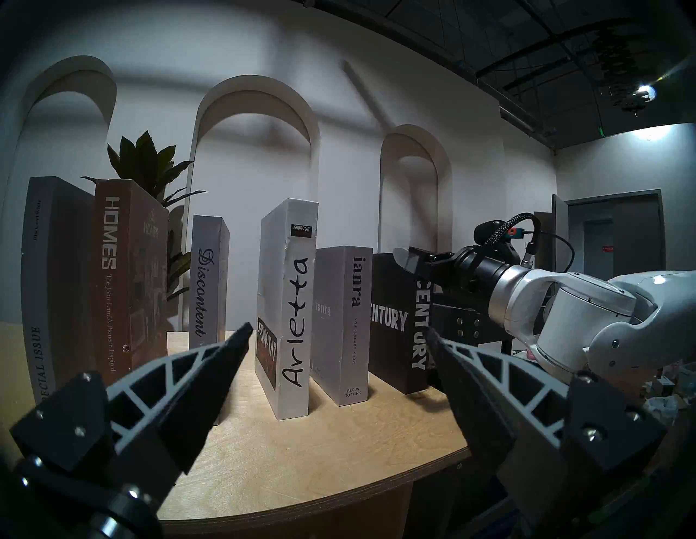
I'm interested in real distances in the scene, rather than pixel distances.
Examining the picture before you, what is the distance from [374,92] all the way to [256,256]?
1561 mm

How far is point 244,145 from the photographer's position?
1.734 metres

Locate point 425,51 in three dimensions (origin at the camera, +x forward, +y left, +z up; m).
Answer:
(2.212, -0.803, 2.048)

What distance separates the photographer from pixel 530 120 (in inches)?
125.55

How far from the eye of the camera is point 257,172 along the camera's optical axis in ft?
5.815

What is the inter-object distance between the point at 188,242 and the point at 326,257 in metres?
1.531

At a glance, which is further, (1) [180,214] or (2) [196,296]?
(1) [180,214]

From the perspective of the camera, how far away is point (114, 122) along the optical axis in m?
1.217

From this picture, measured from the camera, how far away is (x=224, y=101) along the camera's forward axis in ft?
5.468

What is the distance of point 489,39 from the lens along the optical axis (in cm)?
351.7

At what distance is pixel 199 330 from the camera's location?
0.277m

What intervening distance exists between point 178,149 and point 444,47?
432.1cm

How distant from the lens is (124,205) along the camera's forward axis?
0.793 feet

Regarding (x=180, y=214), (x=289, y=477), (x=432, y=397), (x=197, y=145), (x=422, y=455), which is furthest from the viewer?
(x=197, y=145)

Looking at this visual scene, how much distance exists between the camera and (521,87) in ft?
11.432

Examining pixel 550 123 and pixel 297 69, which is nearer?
pixel 297 69

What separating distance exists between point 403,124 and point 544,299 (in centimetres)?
220.1

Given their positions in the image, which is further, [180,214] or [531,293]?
[180,214]

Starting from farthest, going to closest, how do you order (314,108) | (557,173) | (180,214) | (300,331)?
1. (557,173)
2. (314,108)
3. (180,214)
4. (300,331)

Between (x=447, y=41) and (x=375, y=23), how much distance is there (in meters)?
2.547

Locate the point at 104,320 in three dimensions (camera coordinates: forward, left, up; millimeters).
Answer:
(234, 241, -54)

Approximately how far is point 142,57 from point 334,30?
4.629 ft

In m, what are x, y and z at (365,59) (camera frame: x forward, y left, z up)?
(1.938, -0.198, 1.670)
